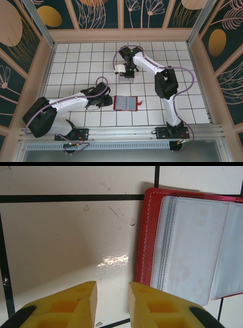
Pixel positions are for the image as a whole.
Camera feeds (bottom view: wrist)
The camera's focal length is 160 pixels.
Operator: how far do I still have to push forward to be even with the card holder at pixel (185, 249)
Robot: 39 millimetres.
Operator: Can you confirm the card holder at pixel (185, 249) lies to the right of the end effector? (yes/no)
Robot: Yes.
